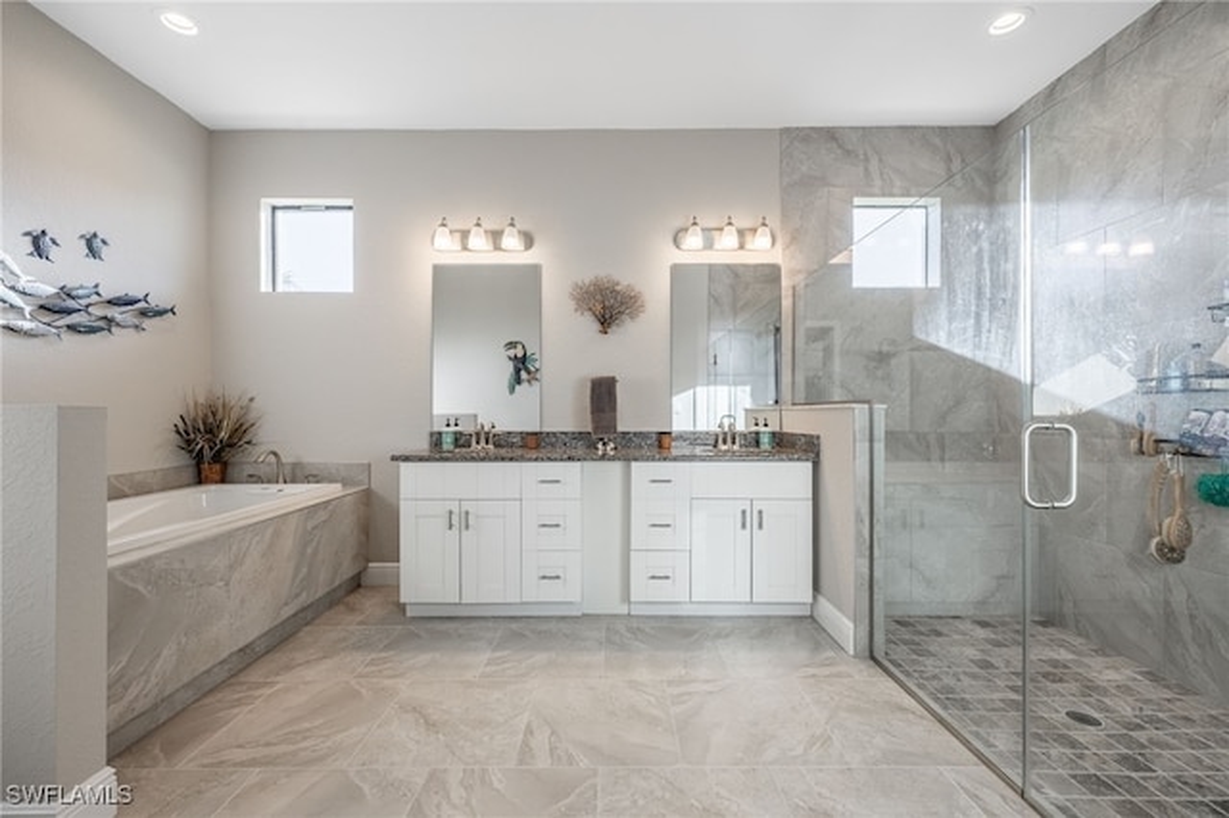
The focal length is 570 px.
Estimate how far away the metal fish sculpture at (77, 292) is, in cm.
272.9
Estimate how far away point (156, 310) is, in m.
3.181
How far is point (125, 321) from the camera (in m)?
3.010
